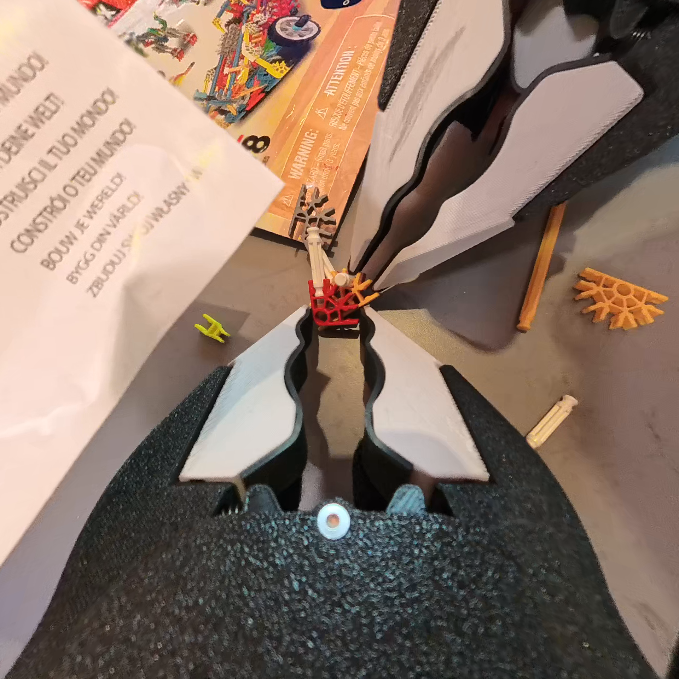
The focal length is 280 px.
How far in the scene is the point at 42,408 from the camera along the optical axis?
0.041 m

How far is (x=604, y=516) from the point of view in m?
0.126

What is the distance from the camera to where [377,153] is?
111 millimetres

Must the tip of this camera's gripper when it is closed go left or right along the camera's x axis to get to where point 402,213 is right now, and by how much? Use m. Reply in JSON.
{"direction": "right", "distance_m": 0.038}

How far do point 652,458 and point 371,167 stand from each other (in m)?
0.178

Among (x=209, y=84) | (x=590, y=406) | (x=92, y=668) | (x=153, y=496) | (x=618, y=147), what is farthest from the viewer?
(x=209, y=84)

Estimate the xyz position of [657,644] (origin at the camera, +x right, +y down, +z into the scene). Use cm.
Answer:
(12.7, 12.2, 11.4)

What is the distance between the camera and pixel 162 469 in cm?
6.4

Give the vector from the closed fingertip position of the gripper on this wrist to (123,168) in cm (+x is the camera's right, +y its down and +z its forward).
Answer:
(-3.4, -1.1, -10.7)

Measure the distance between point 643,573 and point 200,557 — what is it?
0.585 ft

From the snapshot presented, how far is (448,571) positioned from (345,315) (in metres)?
0.112

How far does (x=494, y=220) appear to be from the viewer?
0.339 feet

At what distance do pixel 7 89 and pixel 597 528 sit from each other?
0.706 ft

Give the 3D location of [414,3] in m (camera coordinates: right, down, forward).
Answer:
(0.023, -0.105, 0.089)

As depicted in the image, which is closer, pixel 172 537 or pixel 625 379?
pixel 172 537

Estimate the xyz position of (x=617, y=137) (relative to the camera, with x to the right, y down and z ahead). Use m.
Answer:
(0.081, -0.059, 0.083)

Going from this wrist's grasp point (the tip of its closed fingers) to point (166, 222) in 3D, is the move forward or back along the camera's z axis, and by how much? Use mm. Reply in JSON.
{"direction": "back", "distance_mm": 105}

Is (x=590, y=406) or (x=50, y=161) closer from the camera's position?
(x=50, y=161)

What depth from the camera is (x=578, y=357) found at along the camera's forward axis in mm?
141

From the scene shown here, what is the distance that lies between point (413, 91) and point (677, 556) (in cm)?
21.2

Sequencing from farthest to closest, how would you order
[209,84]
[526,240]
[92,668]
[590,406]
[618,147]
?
[209,84] → [526,240] → [590,406] → [618,147] → [92,668]

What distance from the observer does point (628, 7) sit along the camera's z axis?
73 millimetres

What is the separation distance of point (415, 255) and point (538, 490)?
3.56 inches

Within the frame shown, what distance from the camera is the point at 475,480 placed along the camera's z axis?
6.2cm

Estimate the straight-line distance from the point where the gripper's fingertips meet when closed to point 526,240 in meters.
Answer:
0.111

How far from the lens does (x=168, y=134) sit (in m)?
0.047

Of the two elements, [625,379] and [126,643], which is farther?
[625,379]
